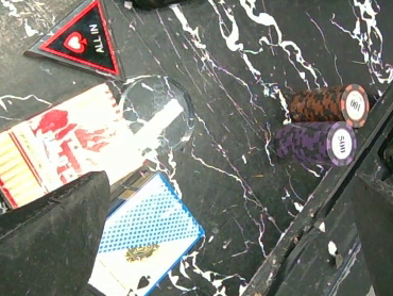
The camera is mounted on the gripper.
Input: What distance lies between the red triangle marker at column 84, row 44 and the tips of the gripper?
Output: I estimate 196 mm.
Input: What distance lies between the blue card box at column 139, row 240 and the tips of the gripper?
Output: I estimate 177 mm.
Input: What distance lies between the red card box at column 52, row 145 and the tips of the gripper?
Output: I estimate 165 mm.
